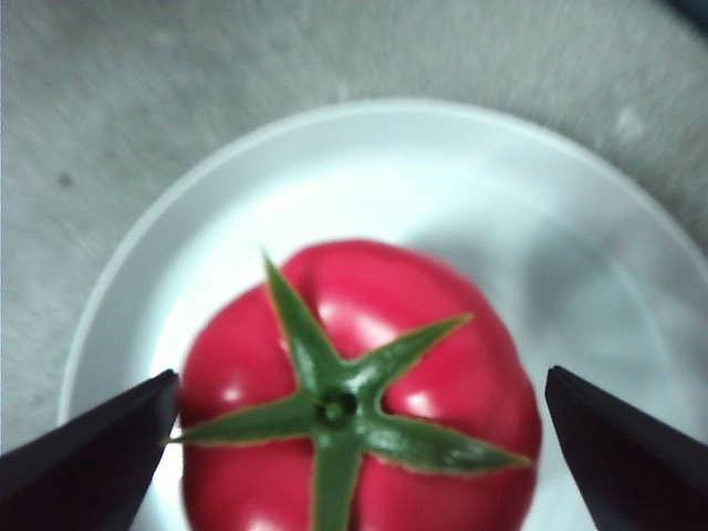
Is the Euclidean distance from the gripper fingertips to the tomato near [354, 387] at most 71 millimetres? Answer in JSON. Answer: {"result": true}
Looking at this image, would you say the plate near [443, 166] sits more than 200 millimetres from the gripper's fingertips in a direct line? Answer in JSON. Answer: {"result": false}
